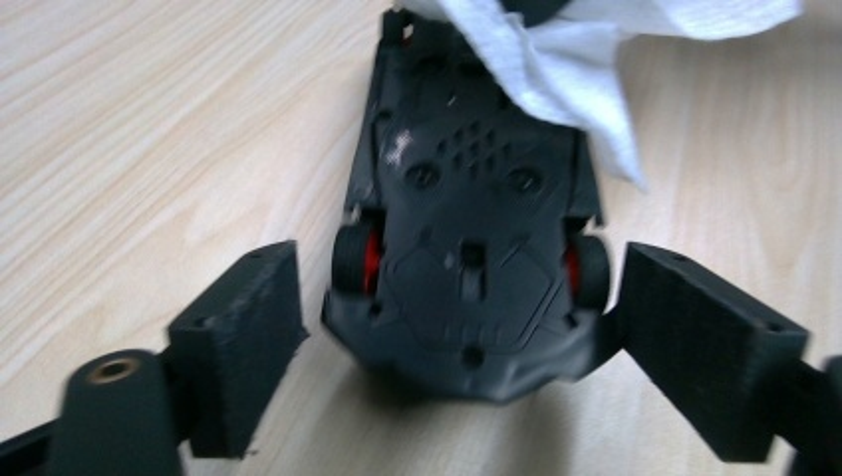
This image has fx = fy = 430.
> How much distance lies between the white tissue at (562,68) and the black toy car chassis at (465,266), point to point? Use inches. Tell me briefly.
Roughly 2.5 in.
